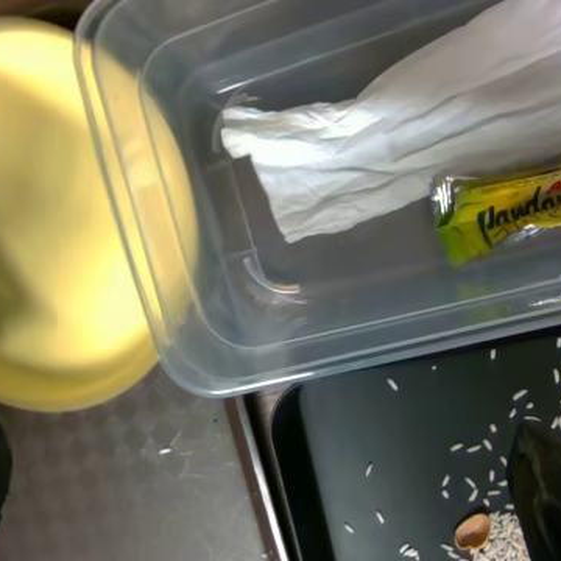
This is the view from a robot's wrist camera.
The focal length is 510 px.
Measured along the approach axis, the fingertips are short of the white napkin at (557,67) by 6.2 inches.
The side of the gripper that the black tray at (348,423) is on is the right.
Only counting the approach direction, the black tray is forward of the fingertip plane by 5.3 inches.
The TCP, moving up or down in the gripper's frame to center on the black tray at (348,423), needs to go 4.2 inches down.
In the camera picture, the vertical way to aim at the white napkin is up.
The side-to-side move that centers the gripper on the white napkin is 5.0 inches right.
